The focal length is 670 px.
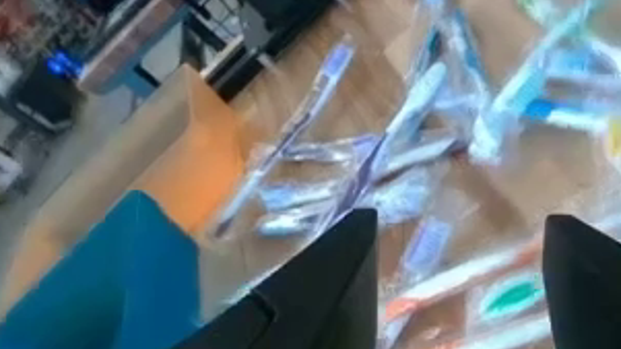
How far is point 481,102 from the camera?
0.37 meters

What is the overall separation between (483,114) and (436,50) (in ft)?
0.47

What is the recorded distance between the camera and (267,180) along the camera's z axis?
57.1 centimetres

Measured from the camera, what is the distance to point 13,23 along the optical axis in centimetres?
465.6

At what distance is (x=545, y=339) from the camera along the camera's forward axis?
10.12 inches

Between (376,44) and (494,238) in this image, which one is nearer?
(494,238)

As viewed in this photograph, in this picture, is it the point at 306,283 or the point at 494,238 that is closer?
the point at 306,283

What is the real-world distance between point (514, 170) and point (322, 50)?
35.7 cm

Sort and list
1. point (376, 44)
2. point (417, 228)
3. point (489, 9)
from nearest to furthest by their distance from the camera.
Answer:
1. point (417, 228)
2. point (489, 9)
3. point (376, 44)

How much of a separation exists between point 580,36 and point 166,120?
509mm

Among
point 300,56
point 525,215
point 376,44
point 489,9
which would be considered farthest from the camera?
point 300,56

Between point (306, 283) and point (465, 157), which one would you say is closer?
point (306, 283)

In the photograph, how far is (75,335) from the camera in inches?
24.52

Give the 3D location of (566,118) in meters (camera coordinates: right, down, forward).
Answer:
(0.132, -0.029, 0.329)

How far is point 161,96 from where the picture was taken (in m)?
0.75

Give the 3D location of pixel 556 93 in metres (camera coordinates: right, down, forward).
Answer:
(0.132, -0.043, 0.343)

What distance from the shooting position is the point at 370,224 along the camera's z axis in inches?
4.03

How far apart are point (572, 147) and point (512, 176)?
0.117 feet

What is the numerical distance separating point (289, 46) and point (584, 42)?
17.71 inches

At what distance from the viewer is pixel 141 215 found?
0.54 metres

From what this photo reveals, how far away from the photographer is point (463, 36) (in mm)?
448

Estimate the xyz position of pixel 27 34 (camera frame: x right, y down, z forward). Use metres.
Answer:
(-1.860, -0.944, 4.699)

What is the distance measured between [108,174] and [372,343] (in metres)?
0.71
